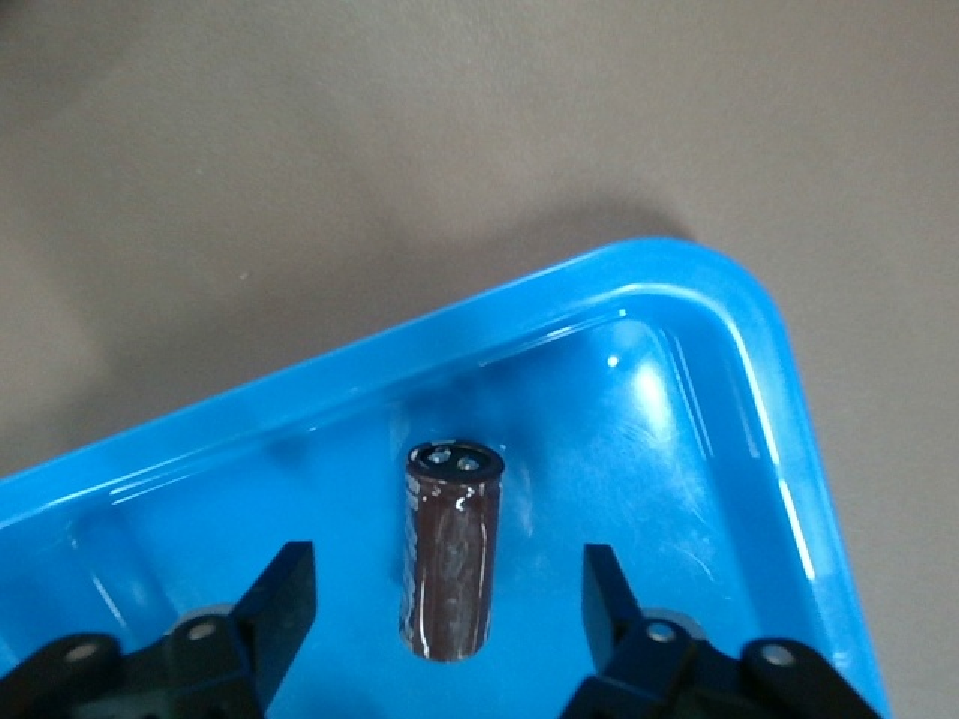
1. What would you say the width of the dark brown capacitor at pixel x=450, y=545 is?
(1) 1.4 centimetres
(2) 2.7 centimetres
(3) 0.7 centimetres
2
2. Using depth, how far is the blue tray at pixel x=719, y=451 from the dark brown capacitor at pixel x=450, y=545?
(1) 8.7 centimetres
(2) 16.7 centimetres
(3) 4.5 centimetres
1
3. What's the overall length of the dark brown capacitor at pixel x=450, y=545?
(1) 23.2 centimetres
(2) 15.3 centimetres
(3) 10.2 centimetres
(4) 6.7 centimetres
4
